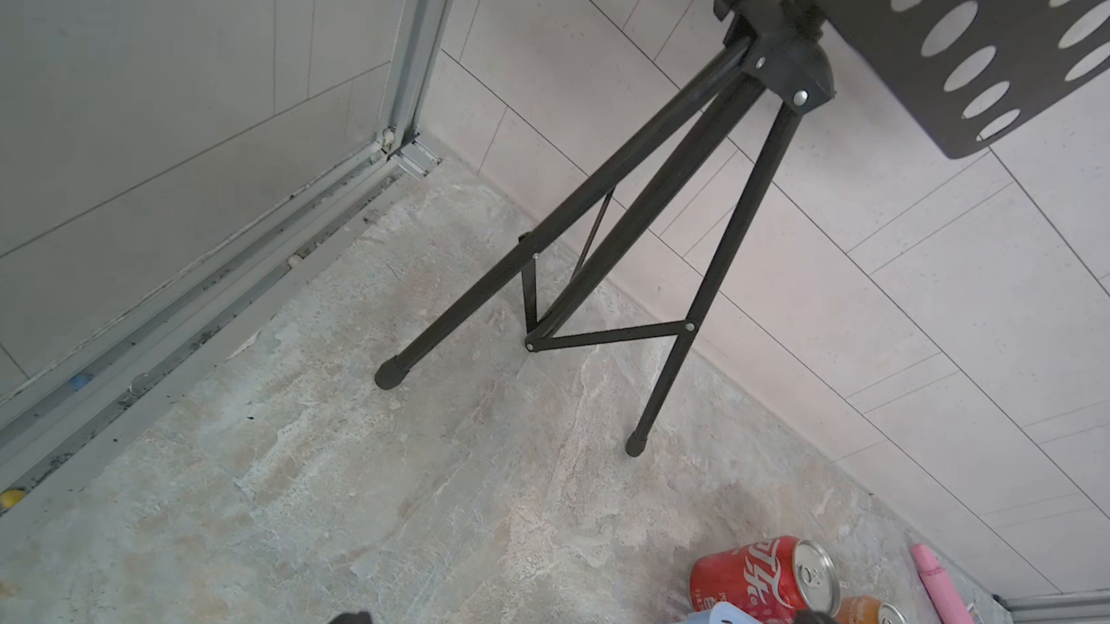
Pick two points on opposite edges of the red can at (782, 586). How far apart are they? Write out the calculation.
True size ≈ 11.6 cm
Edges: (696, 610), (834, 572)
Apparent size = √((834 − 696)² + (610 − 572)²) = 143 px
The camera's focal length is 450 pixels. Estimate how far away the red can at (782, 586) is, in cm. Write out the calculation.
Distance = focal length × true size ÷ apparent size = 450 × 11.6 ÷ 143 = 36.5 cm
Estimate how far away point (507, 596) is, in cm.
32.5
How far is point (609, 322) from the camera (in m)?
0.516
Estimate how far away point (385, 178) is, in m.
0.451
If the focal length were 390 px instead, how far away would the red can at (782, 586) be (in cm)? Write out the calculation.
Distance = focal length × true size ÷ apparent size = 390 × 11.6 ÷ 143 = 31.6 cm
